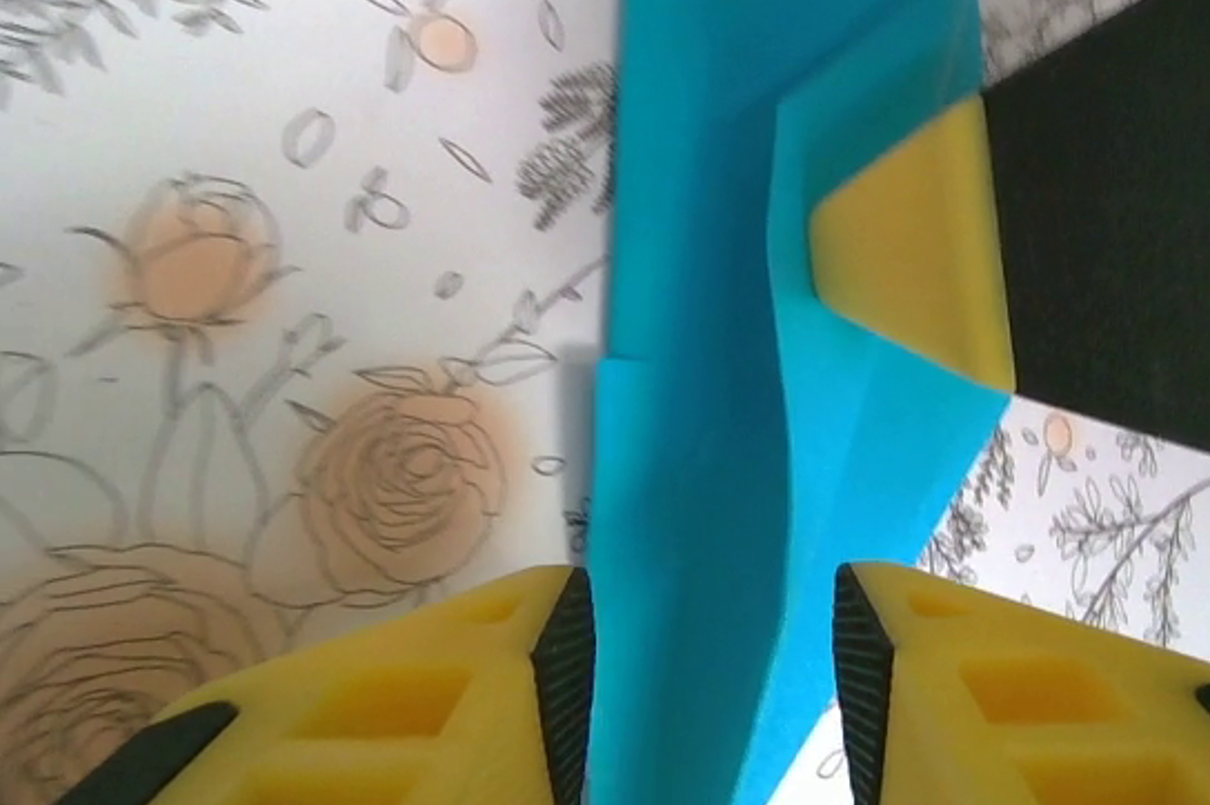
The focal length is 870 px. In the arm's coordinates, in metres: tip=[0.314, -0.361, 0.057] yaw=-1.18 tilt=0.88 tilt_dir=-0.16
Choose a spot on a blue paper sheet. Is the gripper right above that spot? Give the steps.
Blue paper sheet: at (775, 448)
Going straight down, the gripper lands at: (569, 582)
Error right in the picture ≈ 0.033 m
Error up in the picture ≈ 0.020 m
Picture right, in the arm's axes = (cos(yaw), sin(yaw)) = (cos(-1.18), sin(-1.18)) = (0.381, -0.925)
Picture up, in the arm's axes = (-sin(yaw), cos(yaw)) = (0.925, 0.381)
Move = error right * picture right + error up * picture up = 0.033 * (0.381, -0.925) + 0.020 * (0.925, 0.381) = (0.031, -0.023) m
Target = tip + move = (0.314, -0.361) + (0.031, -0.023) = (0.345, -0.384) m
Length of the move = sqrt(0.031^2 + (-0.023)^2) = 0.039 m
Lined up (within 0.02 m)? 0.039 >= 0.02, so no
